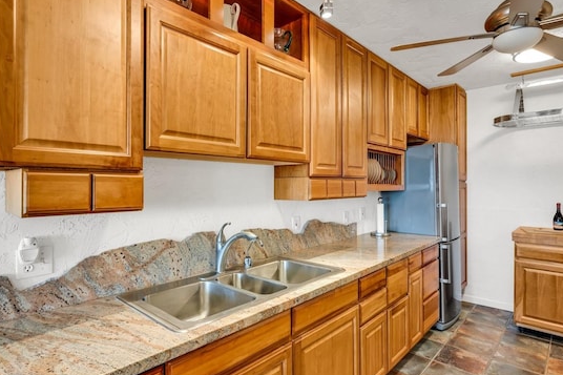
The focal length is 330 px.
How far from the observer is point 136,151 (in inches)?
48.2

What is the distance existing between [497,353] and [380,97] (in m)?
2.31

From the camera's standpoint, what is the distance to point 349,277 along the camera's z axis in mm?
1791

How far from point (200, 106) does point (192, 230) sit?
704 mm

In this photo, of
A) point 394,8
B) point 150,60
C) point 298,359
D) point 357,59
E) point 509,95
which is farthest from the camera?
point 509,95

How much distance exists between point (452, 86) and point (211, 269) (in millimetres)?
3193

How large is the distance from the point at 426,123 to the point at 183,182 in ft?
9.62

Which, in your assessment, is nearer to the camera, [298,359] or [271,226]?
[298,359]

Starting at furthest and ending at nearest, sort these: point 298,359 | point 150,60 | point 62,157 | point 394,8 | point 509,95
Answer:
point 509,95 → point 394,8 → point 298,359 → point 150,60 → point 62,157

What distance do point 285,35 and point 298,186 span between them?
0.96 metres

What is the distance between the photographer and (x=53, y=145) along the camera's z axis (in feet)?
3.38

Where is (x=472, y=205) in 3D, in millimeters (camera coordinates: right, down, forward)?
(2189, 204, 3763)

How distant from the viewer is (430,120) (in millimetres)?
3679

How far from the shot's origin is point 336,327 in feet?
5.70

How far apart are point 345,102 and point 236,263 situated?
1.34 meters

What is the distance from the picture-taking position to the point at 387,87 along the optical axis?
2.87m

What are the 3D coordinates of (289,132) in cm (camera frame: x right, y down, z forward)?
(5, -32, 189)

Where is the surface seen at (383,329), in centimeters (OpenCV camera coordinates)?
(68, 94, 218)

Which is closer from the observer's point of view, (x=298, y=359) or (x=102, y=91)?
(x=102, y=91)

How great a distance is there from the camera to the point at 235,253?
6.52ft

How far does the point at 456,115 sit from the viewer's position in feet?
11.6

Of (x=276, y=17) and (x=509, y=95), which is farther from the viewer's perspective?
(x=509, y=95)

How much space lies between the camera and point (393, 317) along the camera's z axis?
2.29 meters
